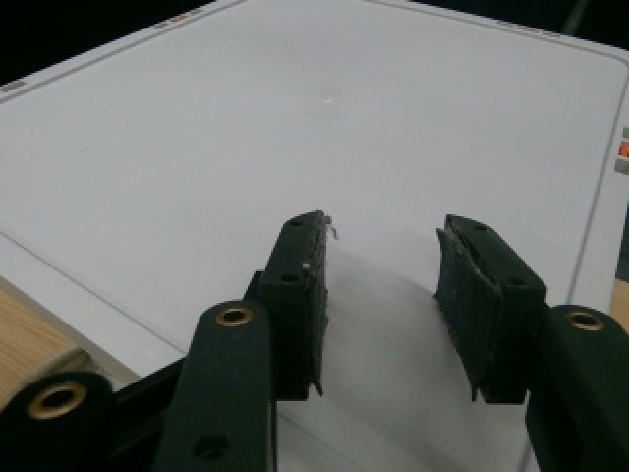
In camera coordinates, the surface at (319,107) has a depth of 186mm.
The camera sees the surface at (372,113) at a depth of 182mm.
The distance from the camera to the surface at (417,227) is 129mm.
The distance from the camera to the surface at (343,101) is 189mm.
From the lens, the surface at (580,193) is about 141mm away.
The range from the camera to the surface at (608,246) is 119mm.
